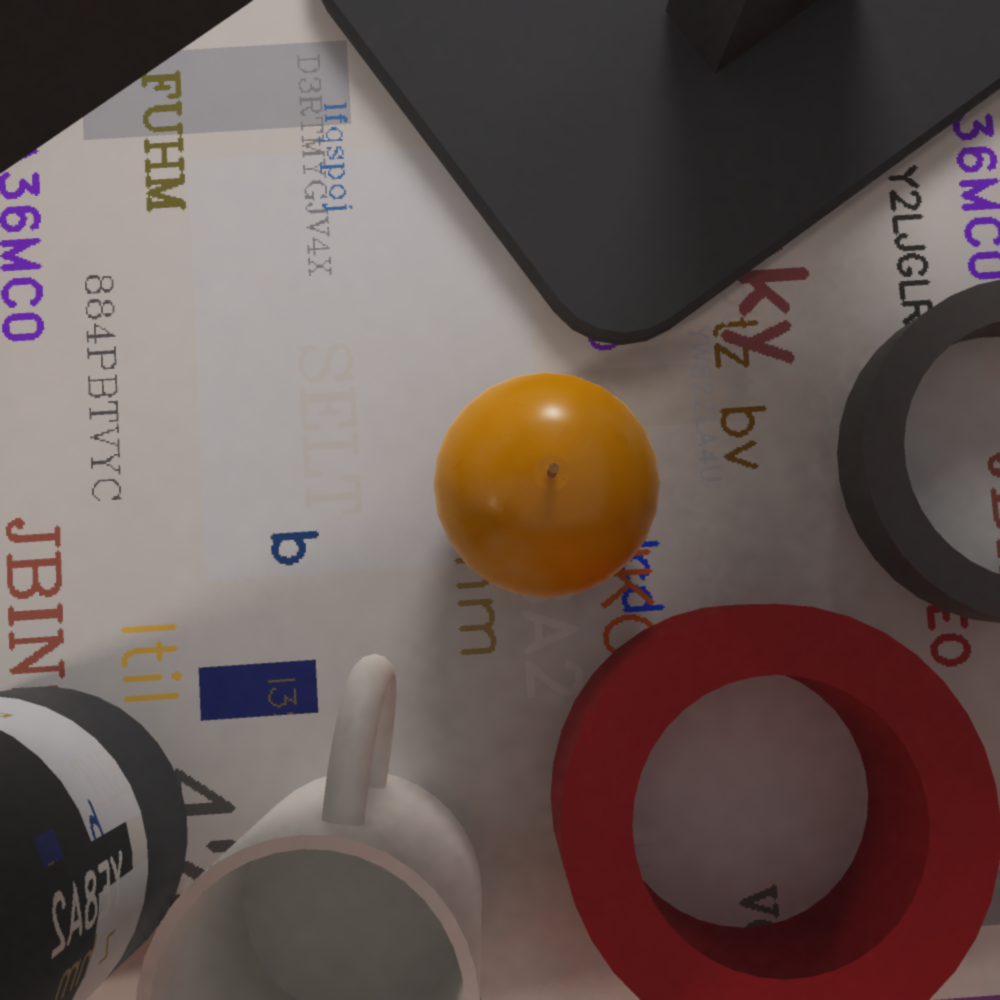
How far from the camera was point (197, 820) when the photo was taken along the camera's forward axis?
34.0 cm

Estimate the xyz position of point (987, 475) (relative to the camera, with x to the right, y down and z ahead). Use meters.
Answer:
(0.149, -0.007, 0.352)

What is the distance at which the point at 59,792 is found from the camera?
260mm

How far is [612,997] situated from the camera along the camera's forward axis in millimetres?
336

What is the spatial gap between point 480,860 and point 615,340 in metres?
0.160

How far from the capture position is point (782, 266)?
0.357m

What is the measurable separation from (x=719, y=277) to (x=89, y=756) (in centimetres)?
22.2

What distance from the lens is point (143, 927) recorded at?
309 mm

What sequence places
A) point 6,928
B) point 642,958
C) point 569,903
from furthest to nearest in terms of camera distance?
point 569,903, point 642,958, point 6,928

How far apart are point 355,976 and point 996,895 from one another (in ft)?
0.621

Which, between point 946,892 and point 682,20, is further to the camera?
point 682,20

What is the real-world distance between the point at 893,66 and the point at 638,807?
238mm

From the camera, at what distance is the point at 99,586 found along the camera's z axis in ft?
1.135

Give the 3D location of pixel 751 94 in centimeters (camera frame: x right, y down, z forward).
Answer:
(7.7, -12.4, 35.2)

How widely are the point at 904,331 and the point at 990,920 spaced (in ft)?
0.573

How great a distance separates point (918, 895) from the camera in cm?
29.3

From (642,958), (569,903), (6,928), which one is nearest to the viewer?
(6,928)

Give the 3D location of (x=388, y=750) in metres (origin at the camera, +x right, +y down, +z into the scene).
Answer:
(-0.031, 0.069, 0.317)

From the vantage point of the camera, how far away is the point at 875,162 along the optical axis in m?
0.351

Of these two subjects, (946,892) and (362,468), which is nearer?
(946,892)

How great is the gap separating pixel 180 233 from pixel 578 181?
12.4cm

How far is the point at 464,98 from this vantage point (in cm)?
35.1
